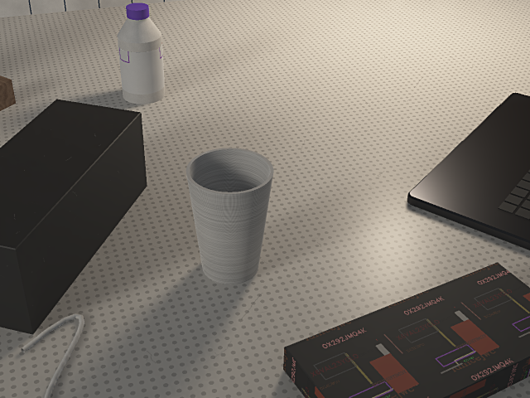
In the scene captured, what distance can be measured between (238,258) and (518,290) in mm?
260

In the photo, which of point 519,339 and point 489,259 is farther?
point 489,259

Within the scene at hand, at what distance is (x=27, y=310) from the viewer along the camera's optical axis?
65.1 cm

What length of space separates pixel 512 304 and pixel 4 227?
0.450 metres

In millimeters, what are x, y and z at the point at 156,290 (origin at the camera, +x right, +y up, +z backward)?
(-104, -88, -721)

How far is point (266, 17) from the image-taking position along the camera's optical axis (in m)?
1.331

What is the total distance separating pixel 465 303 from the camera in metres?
0.674

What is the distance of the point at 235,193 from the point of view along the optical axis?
65.8cm

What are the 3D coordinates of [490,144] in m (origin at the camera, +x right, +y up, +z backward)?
(0.285, 0.068, -0.946)

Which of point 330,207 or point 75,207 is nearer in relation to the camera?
point 75,207

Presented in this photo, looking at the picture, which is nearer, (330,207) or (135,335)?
(135,335)

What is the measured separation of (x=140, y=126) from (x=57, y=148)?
0.344ft

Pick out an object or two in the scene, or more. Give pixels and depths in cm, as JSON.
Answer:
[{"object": "bottle", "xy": [141, 57], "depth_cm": 100.5}]

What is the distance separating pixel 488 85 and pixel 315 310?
572 millimetres

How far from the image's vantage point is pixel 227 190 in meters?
0.741

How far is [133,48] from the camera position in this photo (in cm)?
99.8

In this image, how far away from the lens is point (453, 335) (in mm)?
640

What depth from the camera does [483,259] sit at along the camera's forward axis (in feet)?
2.535
